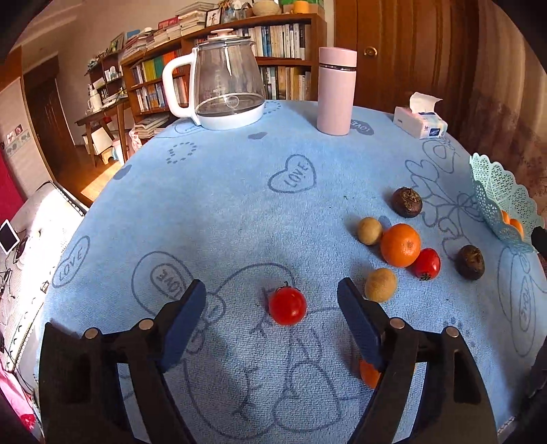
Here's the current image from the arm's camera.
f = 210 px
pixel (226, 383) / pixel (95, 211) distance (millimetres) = 276
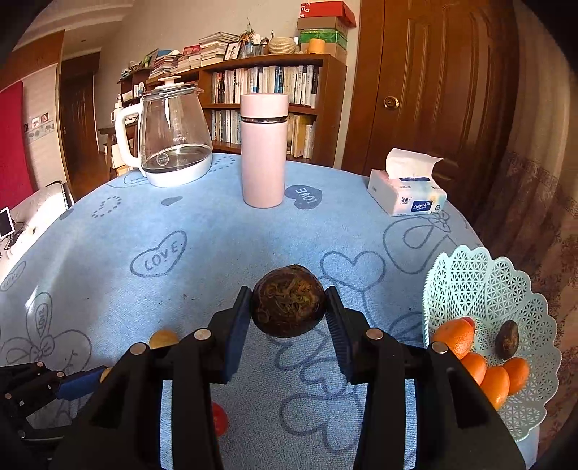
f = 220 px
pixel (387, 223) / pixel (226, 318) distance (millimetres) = 285
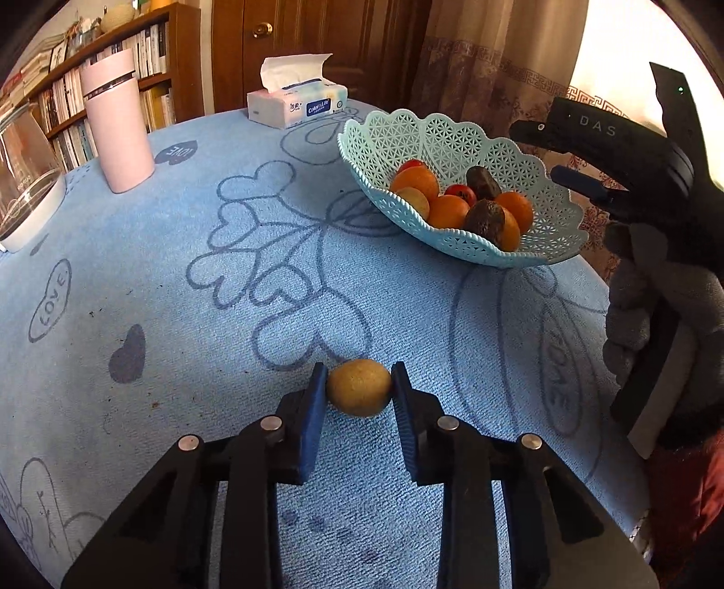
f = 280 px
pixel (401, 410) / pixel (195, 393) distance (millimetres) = 98
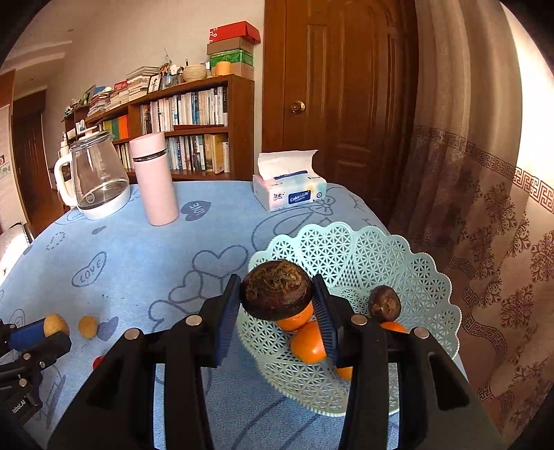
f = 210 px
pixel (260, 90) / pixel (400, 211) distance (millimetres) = 950
